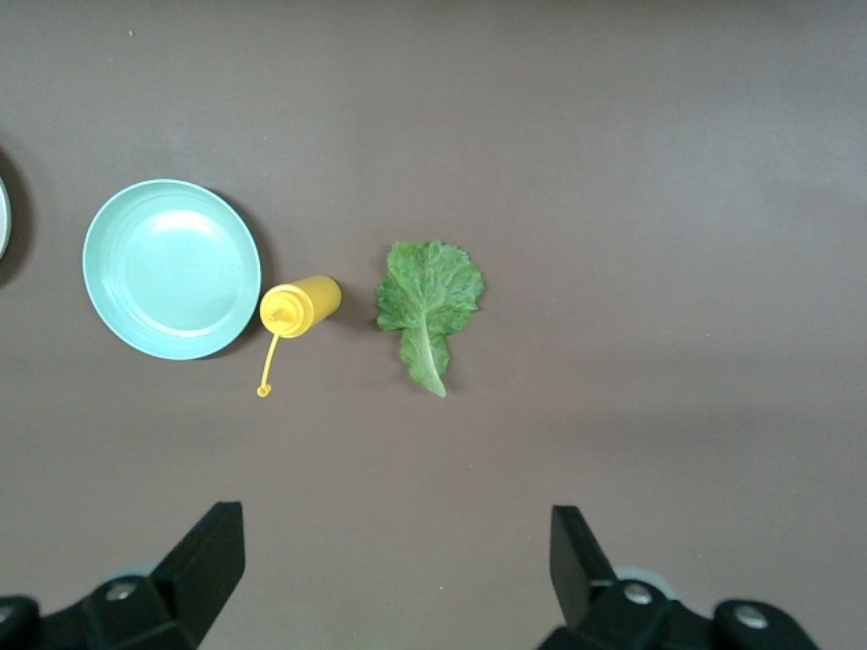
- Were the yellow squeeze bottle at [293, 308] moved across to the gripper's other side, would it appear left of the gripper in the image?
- No
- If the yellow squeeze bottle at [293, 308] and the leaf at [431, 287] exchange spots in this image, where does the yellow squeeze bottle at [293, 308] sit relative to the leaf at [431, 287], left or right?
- Right
